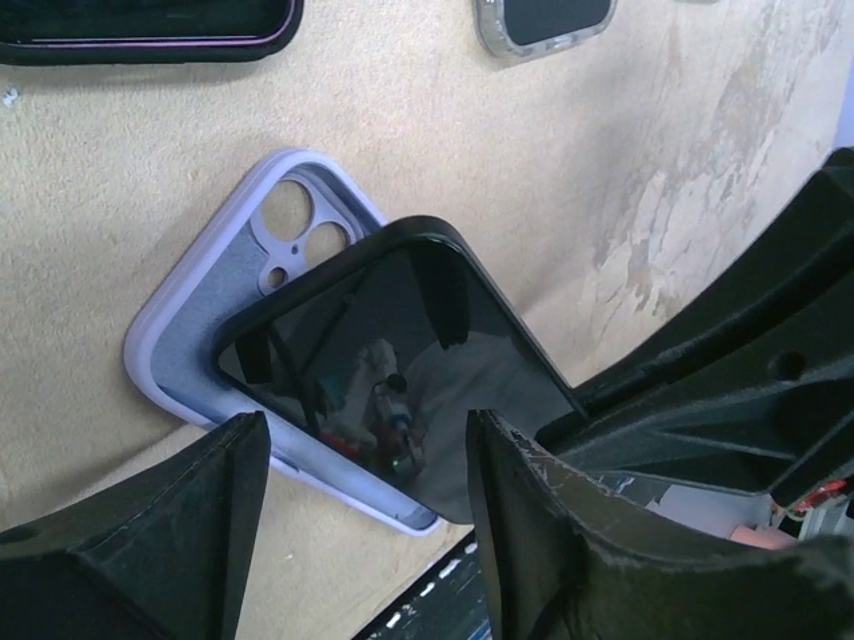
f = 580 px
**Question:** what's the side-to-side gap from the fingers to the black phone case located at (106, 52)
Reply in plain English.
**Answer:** Centering the tool tip on the black phone case located at (106, 52) calls for a sideways translation of 4.8 centimetres left.

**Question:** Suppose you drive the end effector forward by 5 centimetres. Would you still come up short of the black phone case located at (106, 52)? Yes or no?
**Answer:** No.

